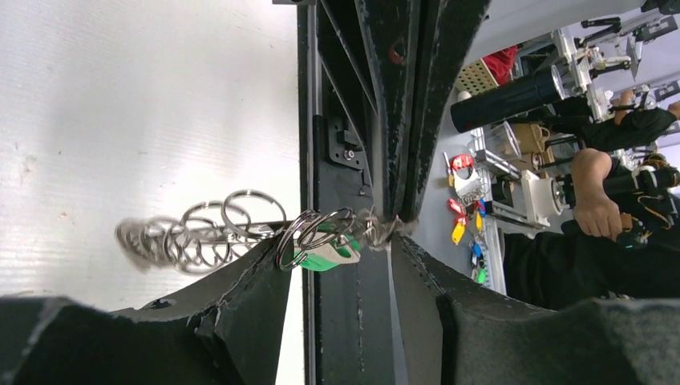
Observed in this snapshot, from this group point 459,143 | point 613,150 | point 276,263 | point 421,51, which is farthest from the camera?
point 613,150

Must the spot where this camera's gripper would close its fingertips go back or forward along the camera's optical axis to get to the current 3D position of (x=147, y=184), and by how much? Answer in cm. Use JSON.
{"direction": "forward", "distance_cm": 13.4}

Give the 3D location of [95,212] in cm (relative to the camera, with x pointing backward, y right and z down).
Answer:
(-25.3, -18.4, 1.2)

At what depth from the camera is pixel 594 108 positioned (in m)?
3.001

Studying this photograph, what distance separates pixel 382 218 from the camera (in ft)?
0.404

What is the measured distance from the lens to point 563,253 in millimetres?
944

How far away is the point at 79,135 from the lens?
0.256m

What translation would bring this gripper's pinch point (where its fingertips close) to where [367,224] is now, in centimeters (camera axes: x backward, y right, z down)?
(1.5, 1.0, -0.7)

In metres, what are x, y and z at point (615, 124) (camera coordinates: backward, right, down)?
(-2.989, 2.351, -0.615)

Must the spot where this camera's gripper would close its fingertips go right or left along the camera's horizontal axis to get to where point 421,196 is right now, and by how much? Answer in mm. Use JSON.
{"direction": "right", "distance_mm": 27}

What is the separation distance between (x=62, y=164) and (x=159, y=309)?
0.245m

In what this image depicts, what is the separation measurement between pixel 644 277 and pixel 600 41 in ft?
8.931

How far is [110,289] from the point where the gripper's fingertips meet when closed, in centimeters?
20.3

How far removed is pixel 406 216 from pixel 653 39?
12.870 feet

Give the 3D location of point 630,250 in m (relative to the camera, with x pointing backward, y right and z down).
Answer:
(-0.858, 0.713, 0.138)

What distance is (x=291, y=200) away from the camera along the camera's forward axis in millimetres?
390

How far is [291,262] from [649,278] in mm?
1018

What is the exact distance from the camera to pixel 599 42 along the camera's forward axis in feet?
9.107

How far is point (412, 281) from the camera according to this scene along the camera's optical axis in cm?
10.2

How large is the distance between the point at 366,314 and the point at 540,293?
26.99 inches

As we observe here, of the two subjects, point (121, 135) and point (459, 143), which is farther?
point (459, 143)

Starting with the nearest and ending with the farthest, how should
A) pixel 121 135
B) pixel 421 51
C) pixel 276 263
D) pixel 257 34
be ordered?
pixel 421 51
pixel 276 263
pixel 121 135
pixel 257 34

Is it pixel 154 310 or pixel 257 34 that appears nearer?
pixel 154 310

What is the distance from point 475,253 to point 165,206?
594mm

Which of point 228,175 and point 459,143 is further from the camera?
point 459,143

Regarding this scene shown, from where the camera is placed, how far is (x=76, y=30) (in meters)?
0.268

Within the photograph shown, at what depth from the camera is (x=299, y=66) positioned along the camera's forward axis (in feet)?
1.457
